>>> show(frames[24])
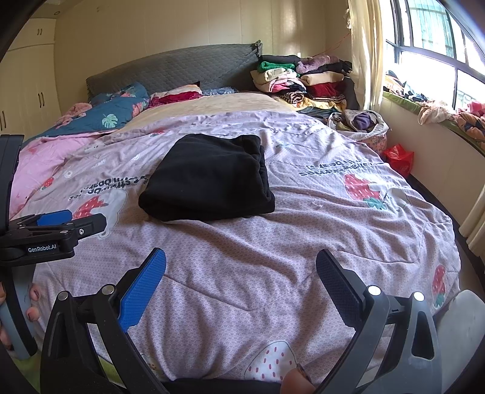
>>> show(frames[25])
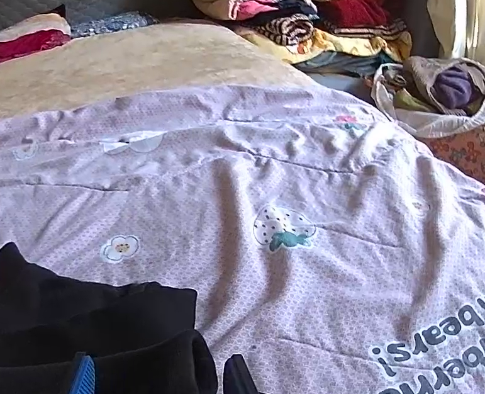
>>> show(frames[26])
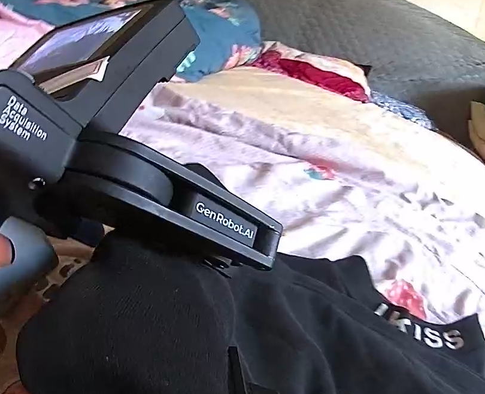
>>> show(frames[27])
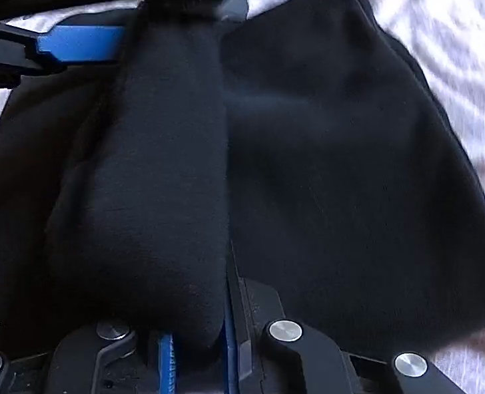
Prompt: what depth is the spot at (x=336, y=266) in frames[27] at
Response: It's roughly 0.119 meters from the lens.

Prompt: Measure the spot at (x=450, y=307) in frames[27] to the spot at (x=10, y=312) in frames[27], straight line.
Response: approx 0.138 meters

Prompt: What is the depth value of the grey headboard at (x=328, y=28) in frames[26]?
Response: 1.738 meters.

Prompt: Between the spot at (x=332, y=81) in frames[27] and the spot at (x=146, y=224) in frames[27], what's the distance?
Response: Around 0.119 meters, point to point.

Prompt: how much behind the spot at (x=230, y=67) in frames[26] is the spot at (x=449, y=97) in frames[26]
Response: My estimate is 0.441 meters.

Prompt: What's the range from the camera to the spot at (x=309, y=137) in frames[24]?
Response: I'd say 0.525 meters.

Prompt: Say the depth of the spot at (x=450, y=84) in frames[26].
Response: It's roughly 1.642 meters from the lens.

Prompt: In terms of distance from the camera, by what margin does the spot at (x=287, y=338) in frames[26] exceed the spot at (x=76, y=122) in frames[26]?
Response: That's about 0.090 meters.

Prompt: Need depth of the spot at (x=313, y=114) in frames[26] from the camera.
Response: It's roughly 0.962 meters from the lens.

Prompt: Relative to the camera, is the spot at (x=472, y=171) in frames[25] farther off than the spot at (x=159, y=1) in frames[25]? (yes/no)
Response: no

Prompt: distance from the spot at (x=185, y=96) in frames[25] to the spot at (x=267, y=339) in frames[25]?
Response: I'd say 0.419 meters.

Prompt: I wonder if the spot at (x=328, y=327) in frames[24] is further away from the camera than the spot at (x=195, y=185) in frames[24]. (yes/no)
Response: no

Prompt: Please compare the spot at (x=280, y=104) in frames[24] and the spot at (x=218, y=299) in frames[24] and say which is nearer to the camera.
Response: The spot at (x=218, y=299) in frames[24] is nearer the lens.

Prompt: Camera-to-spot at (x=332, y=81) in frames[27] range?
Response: I'd say 0.171 meters.

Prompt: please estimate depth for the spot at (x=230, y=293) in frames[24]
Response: About 0.183 meters.

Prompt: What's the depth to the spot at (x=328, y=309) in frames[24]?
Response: Somewhere near 0.157 meters.

